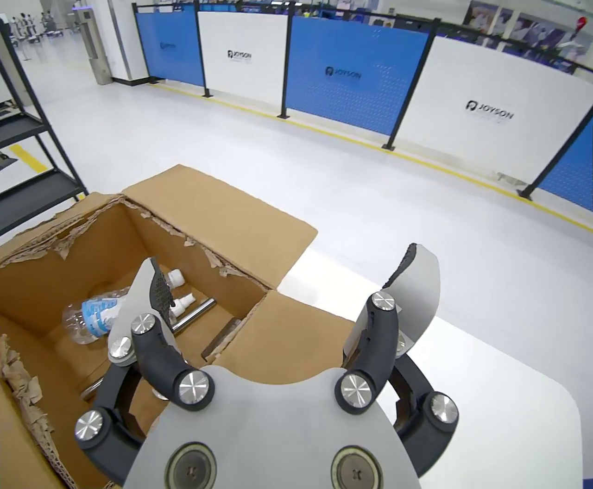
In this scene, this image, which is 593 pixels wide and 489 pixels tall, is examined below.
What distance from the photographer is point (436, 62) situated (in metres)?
1.793

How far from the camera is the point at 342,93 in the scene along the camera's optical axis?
2399 millimetres

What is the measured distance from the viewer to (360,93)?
2.303 m

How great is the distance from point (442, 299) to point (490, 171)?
1.892m

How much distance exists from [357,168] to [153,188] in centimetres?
203.3

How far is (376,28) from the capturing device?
6.232 ft

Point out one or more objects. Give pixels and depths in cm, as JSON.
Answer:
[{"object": "black shelf rack", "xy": [38, 192], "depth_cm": 116.1}]

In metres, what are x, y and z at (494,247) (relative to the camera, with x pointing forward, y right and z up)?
(1.464, 1.554, -0.047)

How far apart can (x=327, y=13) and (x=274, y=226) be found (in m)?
3.046

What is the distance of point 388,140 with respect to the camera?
2360 millimetres

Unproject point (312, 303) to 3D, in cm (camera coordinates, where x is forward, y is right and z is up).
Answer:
(44.4, 6.5, -12.6)

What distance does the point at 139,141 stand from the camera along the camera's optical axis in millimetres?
2341

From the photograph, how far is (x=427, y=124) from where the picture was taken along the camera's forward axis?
2.104m

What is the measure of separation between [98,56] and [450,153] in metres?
5.314

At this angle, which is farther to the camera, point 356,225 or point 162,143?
point 162,143

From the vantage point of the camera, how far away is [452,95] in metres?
1.859

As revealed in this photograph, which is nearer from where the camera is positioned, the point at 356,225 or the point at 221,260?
the point at 221,260

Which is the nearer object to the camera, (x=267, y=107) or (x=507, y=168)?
(x=507, y=168)
